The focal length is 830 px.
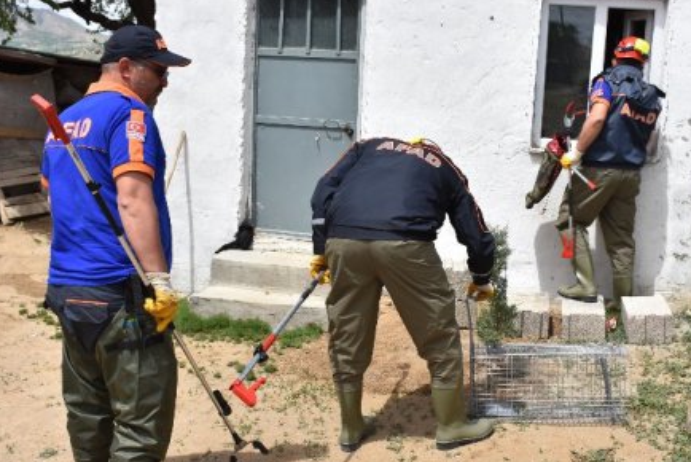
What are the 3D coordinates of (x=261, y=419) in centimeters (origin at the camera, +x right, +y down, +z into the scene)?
(-53, 120, 538)

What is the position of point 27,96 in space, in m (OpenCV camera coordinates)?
(-4.82, -2.05, 13.01)

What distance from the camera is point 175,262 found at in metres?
7.86

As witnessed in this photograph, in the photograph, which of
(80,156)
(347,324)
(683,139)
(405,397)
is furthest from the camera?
(683,139)

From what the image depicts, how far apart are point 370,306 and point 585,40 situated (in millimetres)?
3510

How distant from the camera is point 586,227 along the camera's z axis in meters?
6.62

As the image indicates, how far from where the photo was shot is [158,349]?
378 cm

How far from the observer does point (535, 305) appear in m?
6.50

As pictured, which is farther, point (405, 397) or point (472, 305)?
point (472, 305)

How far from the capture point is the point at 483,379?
5.65 meters

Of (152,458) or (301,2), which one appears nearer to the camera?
(152,458)

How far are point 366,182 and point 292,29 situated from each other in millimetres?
3382

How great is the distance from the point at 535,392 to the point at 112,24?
1344 cm

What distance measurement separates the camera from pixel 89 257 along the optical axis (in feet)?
12.2

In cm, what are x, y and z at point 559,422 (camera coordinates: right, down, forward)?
(131, 117, 502)

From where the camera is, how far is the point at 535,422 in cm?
506

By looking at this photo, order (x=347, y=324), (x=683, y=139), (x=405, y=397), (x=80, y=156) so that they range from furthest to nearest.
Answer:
(x=683, y=139)
(x=405, y=397)
(x=347, y=324)
(x=80, y=156)

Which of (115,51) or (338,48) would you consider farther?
(338,48)

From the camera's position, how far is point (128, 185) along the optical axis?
3.56m

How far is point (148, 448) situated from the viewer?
12.4ft

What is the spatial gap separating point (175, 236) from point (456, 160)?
2.68 meters

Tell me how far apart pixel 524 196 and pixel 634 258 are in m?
1.04

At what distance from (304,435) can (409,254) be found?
1.47 meters
